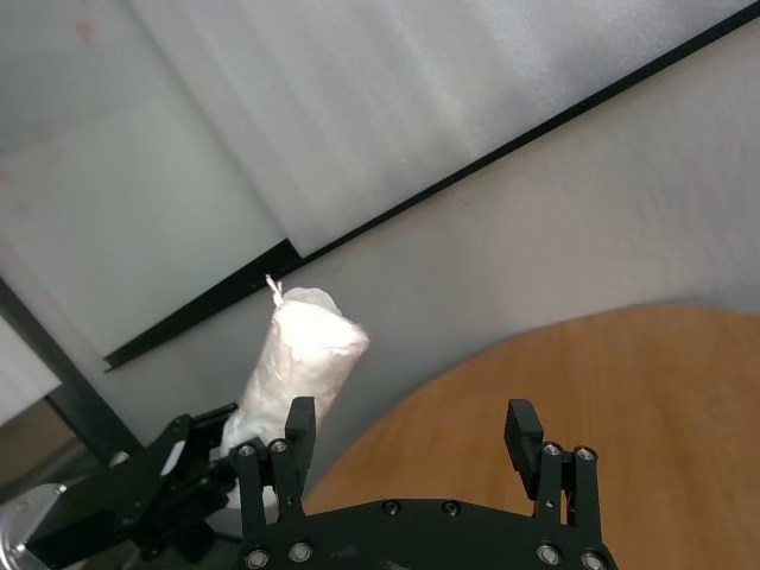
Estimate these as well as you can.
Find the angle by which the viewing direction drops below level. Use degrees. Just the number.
12
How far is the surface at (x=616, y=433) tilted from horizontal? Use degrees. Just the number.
0
